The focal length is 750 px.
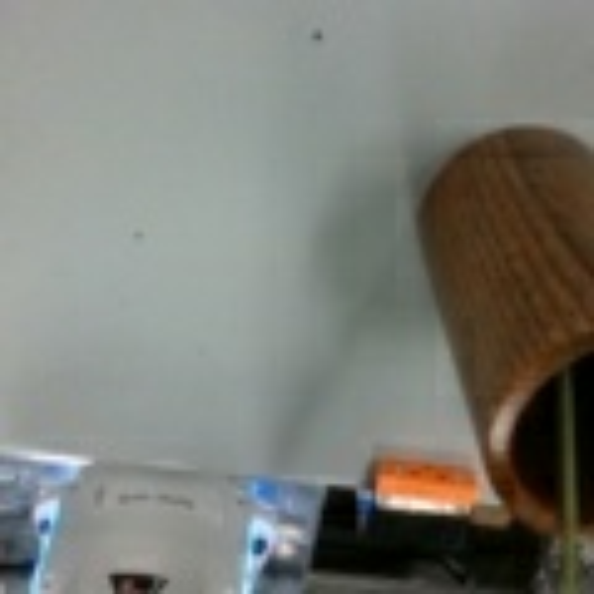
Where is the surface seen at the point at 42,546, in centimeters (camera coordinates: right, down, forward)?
(-22.0, 17.9, 60.0)

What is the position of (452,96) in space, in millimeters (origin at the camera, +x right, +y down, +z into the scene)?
(55, -94, 318)

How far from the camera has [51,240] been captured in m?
0.35

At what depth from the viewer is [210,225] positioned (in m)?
0.35

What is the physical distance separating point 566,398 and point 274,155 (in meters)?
0.16

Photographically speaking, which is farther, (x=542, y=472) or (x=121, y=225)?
(x=121, y=225)

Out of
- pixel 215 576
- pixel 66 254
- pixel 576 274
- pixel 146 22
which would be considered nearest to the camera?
pixel 576 274

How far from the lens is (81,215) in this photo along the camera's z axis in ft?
1.13

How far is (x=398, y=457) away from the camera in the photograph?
42.7 cm

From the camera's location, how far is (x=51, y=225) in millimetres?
348

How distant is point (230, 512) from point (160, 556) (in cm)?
7.4

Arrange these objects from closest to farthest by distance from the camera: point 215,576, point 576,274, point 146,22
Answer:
point 576,274 < point 146,22 < point 215,576

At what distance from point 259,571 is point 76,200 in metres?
0.39

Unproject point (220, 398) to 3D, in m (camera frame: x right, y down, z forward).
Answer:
(-0.054, 0.042, 0.403)

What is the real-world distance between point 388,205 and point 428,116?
43 mm

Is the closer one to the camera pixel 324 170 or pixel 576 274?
pixel 576 274

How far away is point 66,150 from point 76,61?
0.127 feet

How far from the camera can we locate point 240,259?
0.36m

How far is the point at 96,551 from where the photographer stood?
498 millimetres

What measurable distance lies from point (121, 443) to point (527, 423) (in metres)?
0.23

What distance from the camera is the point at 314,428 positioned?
0.41 meters

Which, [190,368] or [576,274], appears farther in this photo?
[190,368]

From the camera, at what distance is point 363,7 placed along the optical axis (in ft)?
0.98
